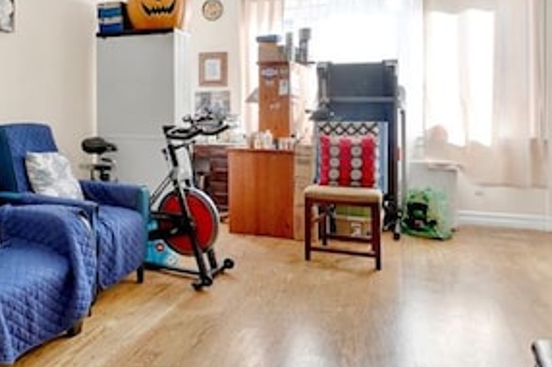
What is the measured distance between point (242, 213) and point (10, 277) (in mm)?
2749

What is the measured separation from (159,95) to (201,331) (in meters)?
1.81

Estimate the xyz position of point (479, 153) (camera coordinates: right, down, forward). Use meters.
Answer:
(1.79, -0.33, 5.28)

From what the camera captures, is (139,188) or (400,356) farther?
(139,188)

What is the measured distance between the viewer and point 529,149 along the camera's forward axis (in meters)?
5.20

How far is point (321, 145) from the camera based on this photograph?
14.8ft

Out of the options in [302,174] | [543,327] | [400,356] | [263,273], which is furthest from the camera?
[302,174]

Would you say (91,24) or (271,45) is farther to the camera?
(271,45)

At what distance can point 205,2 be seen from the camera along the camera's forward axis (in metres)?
5.65

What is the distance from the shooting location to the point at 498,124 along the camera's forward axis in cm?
521

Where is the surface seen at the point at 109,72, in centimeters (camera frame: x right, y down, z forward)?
(-132, -87, 383)

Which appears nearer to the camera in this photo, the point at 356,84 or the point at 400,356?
the point at 400,356

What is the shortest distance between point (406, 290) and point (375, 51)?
268 cm

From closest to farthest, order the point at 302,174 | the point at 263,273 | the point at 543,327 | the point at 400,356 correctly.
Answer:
the point at 400,356, the point at 543,327, the point at 263,273, the point at 302,174

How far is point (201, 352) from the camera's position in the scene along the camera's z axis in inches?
96.7

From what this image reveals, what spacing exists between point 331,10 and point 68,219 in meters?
3.85

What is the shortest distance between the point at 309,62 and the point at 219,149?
1.26 m

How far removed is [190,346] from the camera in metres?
2.50

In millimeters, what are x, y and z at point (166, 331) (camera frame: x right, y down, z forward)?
(-565, 719, 2638)

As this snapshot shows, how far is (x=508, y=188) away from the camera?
5.34 metres

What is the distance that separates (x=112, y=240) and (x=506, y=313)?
2.15m

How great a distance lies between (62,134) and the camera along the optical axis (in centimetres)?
360

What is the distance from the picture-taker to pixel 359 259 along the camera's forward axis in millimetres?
4092
